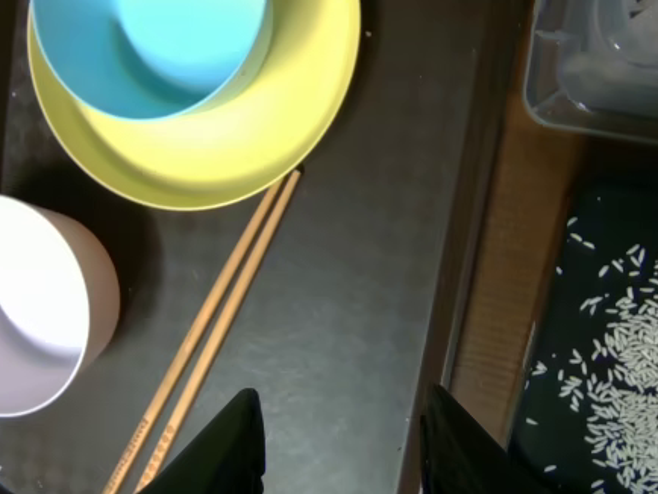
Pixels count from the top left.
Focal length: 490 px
**Question:** Report fingertip-to-light blue bowl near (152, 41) range.
**Answer:** Around 25.6 centimetres, I'd say.

